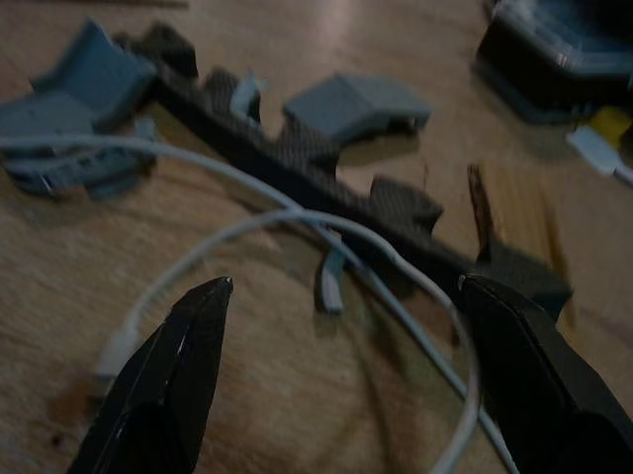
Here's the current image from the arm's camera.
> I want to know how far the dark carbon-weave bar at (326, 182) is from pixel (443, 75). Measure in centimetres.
Estimated: 15.7 centimetres.
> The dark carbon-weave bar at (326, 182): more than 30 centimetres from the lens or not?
no
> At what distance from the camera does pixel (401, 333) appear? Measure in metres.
It's roughly 0.138 metres from the lens.
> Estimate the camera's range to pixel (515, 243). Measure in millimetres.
I'd say 161 millimetres.
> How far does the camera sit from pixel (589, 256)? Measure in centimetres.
The camera is 17.4 centimetres from pixel (589, 256).
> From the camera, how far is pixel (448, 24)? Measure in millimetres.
Around 322 millimetres.
